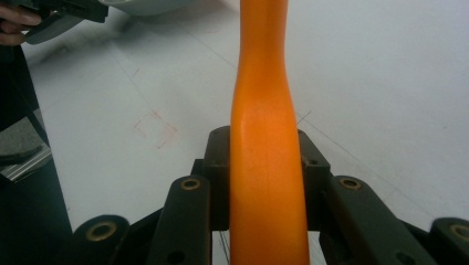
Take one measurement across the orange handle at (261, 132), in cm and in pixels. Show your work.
Real size ≈ 2.3 cm
Edge pixels: (230, 132), (296, 132)
Size in pixels = 296 - 230 = 66 px
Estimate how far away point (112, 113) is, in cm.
25.1
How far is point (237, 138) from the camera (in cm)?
8.2
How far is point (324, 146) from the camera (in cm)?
17.9
